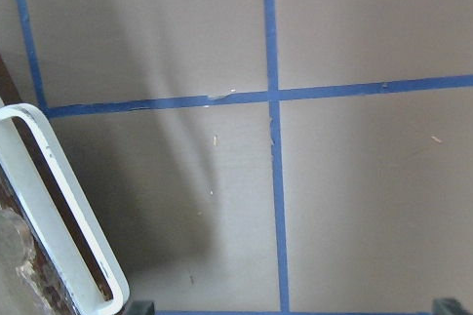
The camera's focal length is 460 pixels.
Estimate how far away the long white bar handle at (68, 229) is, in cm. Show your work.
Physical span ~ 16.3 cm
Edges: (4, 104), (112, 314)
Apparent span = sqrt((112 - 4)**2 + (314 - 104)**2) = 236 px
Depth = focal length * physical span / apparent span = 460 * 16.3 / 236 = 31.8 cm
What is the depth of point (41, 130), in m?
0.299
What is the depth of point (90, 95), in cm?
45.0
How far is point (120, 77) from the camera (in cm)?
43.9
